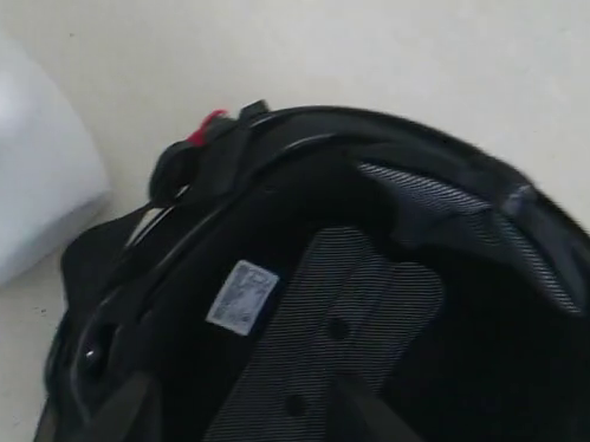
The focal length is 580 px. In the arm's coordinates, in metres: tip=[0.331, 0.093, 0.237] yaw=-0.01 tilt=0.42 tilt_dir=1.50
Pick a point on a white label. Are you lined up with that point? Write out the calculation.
White label: pixel (244, 297)
Where the gripper would land: (229, 340)
Gap right in the picture ≈ 0.008 m
Gap up in the picture ≈ 0.024 m
Picture right, in the arm's axes = (cos(yaw), sin(yaw)) = (cos(-0.01), sin(-0.01)) = (1.000, -0.010)
Picture up, in the arm's axes = (-sin(yaw), cos(yaw)) = (0.010, 1.000)
Move = gap right * picture right + gap up * picture up = 0.008 * (1.000, -0.010) + 0.024 * (0.010, 1.000) = (0.008, 0.024) m
Goal = tip + move = (0.331, 0.093) + (0.008, 0.024) = (0.339, 0.117) m
Distance to move = sqrt(0.008^2 + 0.024^2) = 0.025 m
Lined up (within 0.02 m)? 0.025 >= 0.02, so no
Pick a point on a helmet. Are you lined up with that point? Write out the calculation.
Helmet: pixel (439, 307)
Where the gripper would land: (229, 340)
Gap right in the picture ≈ 0.108 m
Gap up in the picture ≈ 0.020 m
Picture right, in the arm's axes = (cos(yaw), sin(yaw)) = (cos(-0.01), sin(-0.01)) = (1.000, -0.010)
Picture up, in the arm's axes = (-sin(yaw), cos(yaw)) = (0.010, 1.000)
Move = gap right * picture right + gap up * picture up = 0.108 * (1.000, -0.010) + 0.020 * (0.010, 1.000) = (0.108, 0.019) m
Goal = tip + move = (0.331, 0.093) + (0.108, 0.019) = (0.439, 0.112) m
Distance to move = sqrt(0.108^2 + 0.019^2) = 0.110 m
Lined up (within 0.02 m)? 0.110 >= 0.02, so no
